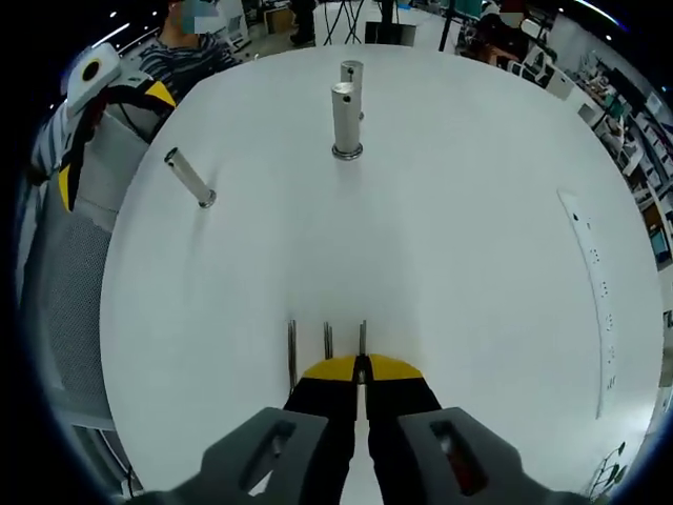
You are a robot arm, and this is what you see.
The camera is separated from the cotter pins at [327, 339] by 12.4 centimetres.
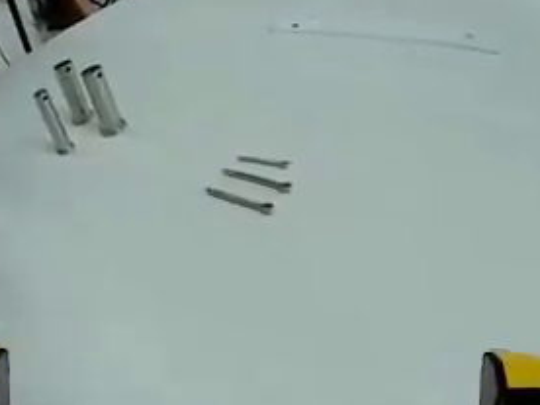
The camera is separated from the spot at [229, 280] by 22.4 centimetres.
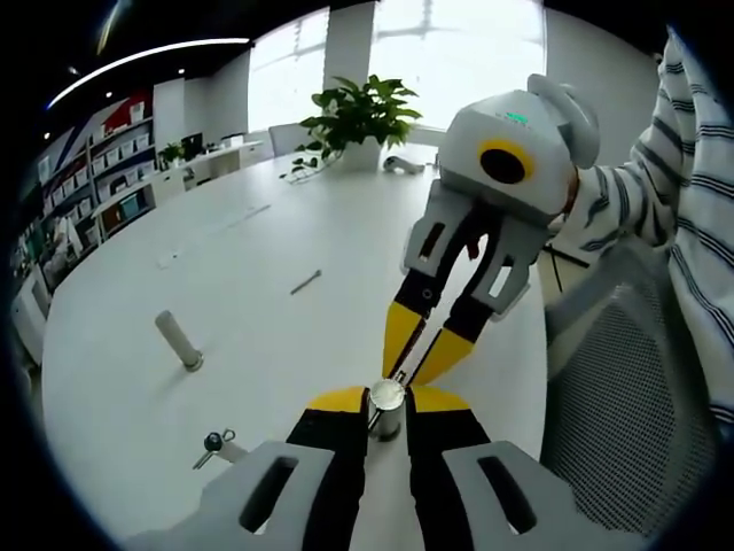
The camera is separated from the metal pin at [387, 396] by 12.3 centimetres.
